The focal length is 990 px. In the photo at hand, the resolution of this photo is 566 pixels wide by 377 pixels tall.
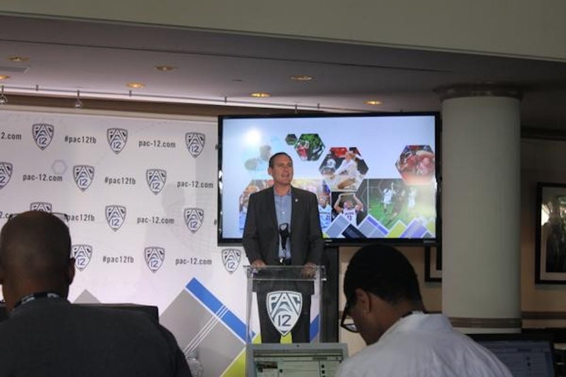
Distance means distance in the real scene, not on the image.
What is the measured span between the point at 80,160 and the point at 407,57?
304cm

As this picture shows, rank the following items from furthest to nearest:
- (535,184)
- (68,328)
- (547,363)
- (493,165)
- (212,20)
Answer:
(535,184) → (493,165) → (212,20) → (547,363) → (68,328)

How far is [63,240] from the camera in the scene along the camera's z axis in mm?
2127

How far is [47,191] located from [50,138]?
0.44 m

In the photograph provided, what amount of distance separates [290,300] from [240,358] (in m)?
2.51

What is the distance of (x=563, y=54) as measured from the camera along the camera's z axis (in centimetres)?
667

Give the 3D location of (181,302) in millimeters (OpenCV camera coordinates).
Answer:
(-846, 953, 8312)

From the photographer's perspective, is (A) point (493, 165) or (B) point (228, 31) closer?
(B) point (228, 31)

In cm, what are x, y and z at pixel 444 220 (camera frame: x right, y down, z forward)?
(125, 25, 765)

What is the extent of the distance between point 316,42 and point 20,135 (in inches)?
120

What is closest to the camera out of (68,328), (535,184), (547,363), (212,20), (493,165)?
(68,328)

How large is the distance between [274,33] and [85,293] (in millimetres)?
3225

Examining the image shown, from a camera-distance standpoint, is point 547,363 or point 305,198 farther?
point 305,198

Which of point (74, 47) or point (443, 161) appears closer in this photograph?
point (74, 47)

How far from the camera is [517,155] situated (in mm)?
7516

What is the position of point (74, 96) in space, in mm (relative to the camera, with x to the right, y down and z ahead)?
(-1742, -768, 8312)

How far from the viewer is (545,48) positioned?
6.62m

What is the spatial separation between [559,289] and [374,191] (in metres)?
3.08

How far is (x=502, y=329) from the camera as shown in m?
7.40

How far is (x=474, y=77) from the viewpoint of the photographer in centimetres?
723

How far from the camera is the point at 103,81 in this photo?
766 cm

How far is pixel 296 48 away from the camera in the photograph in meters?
6.29

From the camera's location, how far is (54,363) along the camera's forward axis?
200 centimetres
